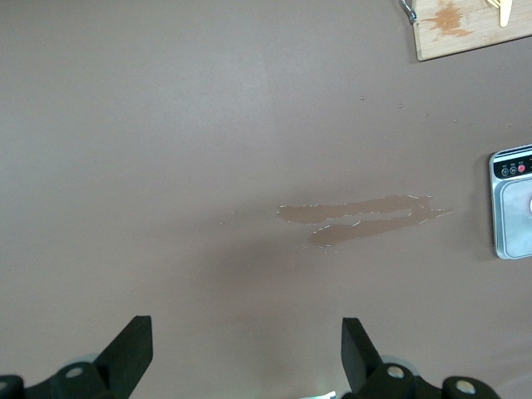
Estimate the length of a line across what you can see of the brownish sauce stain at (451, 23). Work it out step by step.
Actual size ≈ 4.1 cm
Opposite edges: (441, 32), (462, 15)
Apparent size = √((462 - 441)² + (32 - 15)²) = 27 px
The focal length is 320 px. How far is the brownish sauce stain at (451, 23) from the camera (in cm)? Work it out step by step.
Distance from the camera = focal length · actual size / apparent size = 320 · 4.1 / 27 = 48.6 cm
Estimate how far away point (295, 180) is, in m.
0.568
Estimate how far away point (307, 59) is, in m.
0.528
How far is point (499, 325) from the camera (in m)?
0.641
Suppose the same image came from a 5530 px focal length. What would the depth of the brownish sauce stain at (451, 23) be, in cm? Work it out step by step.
Distance from the camera = focal length · actual size / apparent size = 5530 · 4.1 / 27 = 839.7 cm
